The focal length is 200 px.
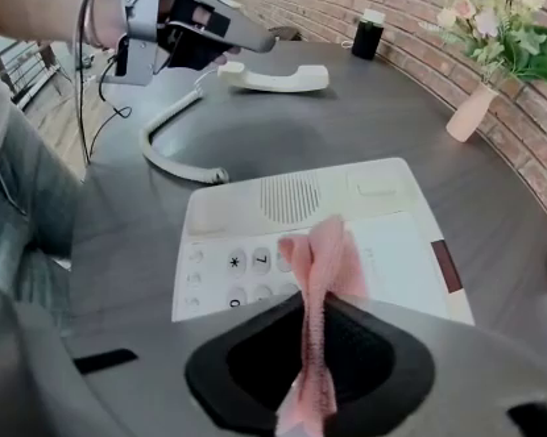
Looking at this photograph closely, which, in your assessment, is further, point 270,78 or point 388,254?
point 270,78

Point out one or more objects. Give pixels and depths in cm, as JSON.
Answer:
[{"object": "pink cloth", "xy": [322, 254], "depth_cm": 10.9}]

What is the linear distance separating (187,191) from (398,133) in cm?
33.9

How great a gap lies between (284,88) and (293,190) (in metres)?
0.26

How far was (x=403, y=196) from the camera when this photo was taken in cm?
13.7

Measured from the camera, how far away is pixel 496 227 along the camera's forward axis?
0.19 metres

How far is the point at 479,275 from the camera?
16.0cm

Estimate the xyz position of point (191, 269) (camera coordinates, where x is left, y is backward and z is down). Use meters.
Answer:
(0.064, -0.155, 0.040)

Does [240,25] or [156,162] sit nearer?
[240,25]

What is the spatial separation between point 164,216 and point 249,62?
424mm

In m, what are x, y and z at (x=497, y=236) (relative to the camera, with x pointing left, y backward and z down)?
(-0.325, -0.180, 0.039)

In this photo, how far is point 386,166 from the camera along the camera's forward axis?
0.15 m

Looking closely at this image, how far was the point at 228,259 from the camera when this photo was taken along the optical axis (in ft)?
0.50

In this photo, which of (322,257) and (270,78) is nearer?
(322,257)

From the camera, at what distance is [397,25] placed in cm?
38.1

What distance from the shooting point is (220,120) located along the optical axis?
28.2 cm

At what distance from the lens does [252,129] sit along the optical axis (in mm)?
271

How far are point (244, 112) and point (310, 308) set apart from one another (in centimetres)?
29.6
